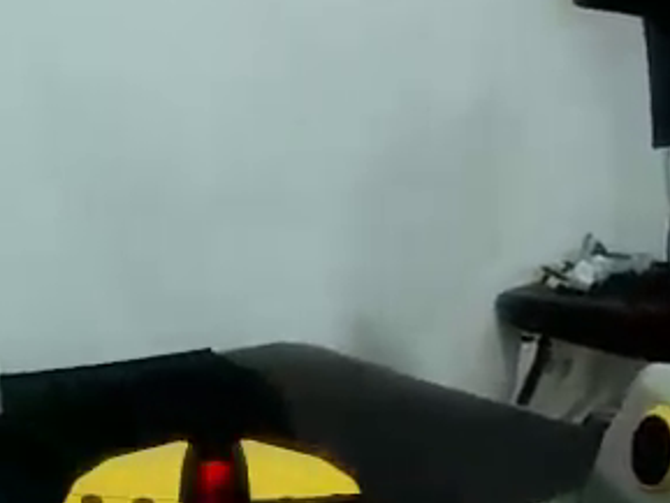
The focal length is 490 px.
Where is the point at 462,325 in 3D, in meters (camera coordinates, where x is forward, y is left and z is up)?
(1.163, -0.315, -0.179)

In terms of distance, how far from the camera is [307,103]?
2.593ft

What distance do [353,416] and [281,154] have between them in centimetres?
42.8

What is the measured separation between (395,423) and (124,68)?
55.6 centimetres

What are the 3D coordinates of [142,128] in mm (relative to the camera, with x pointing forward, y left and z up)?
(610, 255, 166)

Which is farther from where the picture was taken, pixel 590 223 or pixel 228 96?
pixel 590 223

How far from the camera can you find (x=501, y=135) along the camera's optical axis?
3.906 feet

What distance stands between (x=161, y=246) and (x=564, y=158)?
1.309 meters

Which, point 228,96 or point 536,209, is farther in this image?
point 536,209

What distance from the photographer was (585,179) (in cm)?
157.7

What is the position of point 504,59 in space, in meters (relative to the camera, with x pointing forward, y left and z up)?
(1.190, -0.474, 0.493)

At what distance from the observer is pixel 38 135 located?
1.688 ft

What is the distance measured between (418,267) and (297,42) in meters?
0.513

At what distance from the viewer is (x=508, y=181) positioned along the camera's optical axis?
1231 mm

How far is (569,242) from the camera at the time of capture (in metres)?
1.517

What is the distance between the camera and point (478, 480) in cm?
38.2

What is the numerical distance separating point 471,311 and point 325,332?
1.544ft

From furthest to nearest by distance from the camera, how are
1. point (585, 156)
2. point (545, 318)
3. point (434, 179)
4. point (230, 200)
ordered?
1. point (585, 156)
2. point (545, 318)
3. point (434, 179)
4. point (230, 200)

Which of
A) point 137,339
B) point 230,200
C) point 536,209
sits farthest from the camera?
point 536,209

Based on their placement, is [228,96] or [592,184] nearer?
[228,96]

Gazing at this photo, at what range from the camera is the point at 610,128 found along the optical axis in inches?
70.03

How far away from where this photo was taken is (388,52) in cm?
90.9

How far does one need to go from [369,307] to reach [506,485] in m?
0.586
